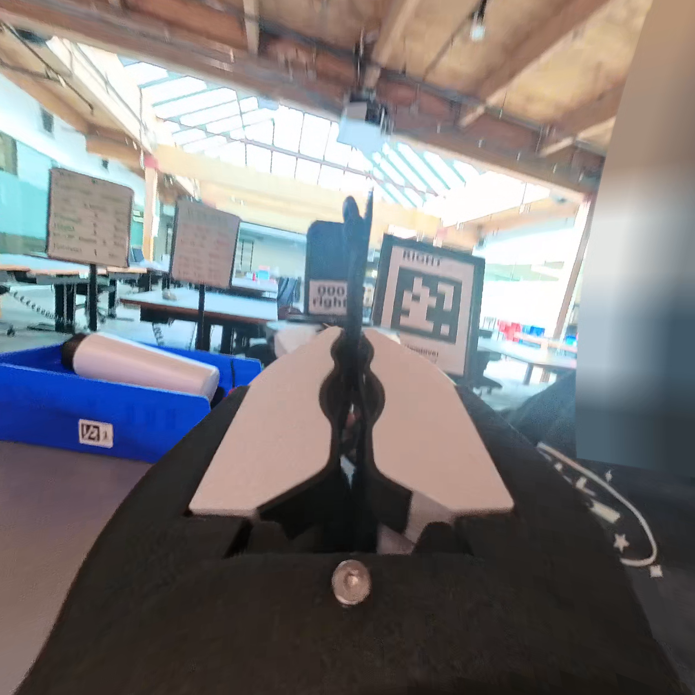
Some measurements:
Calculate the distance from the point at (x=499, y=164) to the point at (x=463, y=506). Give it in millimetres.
5384
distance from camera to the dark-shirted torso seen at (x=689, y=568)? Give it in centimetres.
18.9
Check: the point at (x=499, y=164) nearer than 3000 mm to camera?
no
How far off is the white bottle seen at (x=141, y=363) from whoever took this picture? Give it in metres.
0.491
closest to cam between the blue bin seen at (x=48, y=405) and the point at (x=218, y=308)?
blue bin seen at (x=48, y=405)
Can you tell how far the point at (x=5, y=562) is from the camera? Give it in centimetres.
26.0
